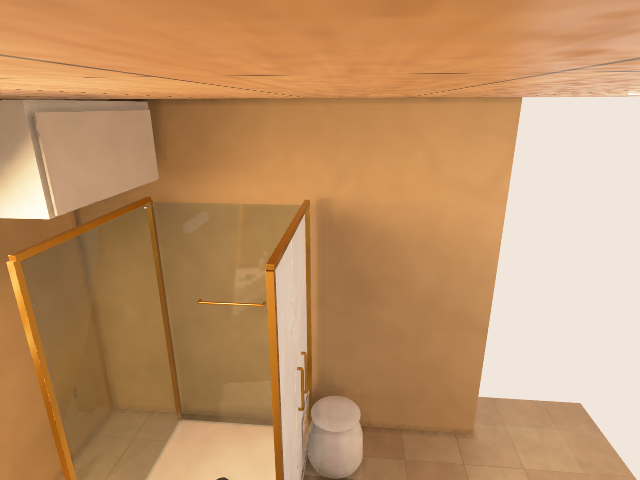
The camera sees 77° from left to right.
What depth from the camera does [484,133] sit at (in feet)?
8.68

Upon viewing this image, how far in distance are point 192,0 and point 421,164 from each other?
2.70 meters

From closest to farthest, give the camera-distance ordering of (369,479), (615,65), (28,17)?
(28,17) < (615,65) < (369,479)

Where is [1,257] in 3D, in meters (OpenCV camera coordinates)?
(-1.980, 0.109, 2.496)

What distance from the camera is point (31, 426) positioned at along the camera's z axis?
2.77m

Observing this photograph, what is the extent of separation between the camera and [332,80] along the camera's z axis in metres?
0.81

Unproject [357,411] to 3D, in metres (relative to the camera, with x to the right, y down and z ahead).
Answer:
(0.285, 1.304, 3.052)

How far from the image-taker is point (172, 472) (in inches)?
118.39

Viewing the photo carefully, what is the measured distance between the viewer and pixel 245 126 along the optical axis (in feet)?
9.13

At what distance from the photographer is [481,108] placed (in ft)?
8.53

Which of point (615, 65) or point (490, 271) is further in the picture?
point (490, 271)

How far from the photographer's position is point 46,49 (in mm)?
352

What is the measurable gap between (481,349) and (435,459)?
943 millimetres

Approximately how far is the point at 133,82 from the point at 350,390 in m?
3.08

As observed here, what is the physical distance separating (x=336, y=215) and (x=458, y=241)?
35.38 inches

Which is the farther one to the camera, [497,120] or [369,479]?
[369,479]

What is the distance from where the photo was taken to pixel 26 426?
2.72m

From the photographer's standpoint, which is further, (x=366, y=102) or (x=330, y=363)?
(x=330, y=363)

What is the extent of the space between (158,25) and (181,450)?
11.822ft

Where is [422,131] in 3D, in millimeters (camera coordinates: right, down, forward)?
(684, -724, 2680)

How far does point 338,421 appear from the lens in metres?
2.95

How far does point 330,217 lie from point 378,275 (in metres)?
0.58

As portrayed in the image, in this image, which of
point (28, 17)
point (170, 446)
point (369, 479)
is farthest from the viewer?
point (170, 446)
